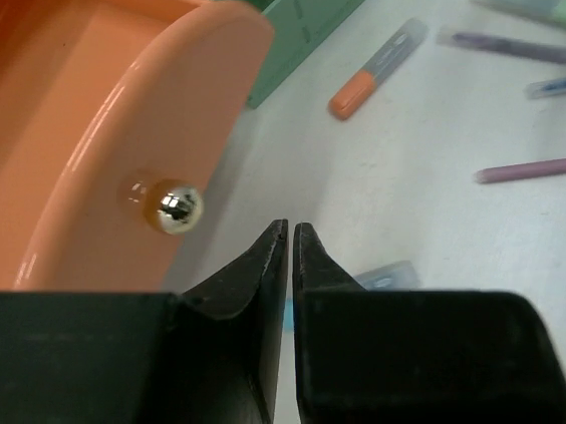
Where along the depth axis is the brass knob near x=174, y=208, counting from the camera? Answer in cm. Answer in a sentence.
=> The brass knob near x=174, y=208 is at a depth of 15.2 cm.
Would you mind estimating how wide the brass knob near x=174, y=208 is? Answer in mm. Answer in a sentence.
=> From the image, the width of the brass knob near x=174, y=208 is estimated at 22 mm.
